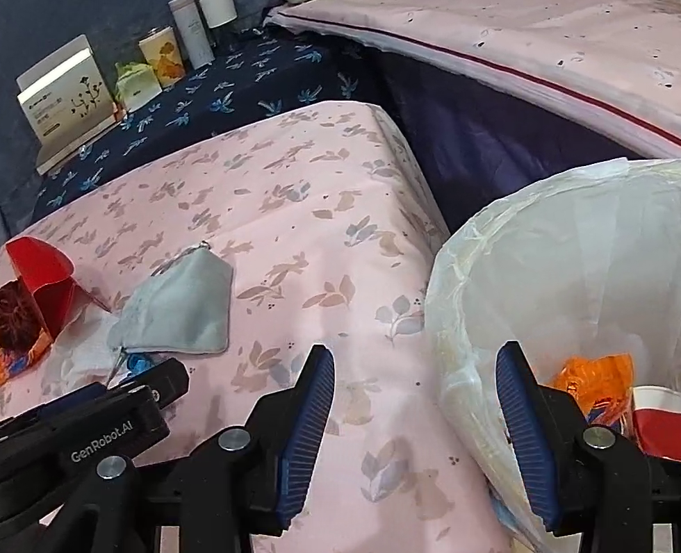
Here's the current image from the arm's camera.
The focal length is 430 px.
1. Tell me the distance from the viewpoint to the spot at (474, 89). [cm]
It's 61.6cm away.
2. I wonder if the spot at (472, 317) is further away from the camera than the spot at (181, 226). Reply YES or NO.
NO
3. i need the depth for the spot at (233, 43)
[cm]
About 95.5cm from the camera.
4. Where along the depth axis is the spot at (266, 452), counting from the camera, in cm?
I'd say 8.1cm.
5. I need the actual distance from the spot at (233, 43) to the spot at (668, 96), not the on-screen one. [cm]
About 99.8cm.
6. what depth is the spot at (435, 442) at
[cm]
It's about 17.6cm away.
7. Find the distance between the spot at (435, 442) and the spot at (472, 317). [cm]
I'd say 6.7cm.
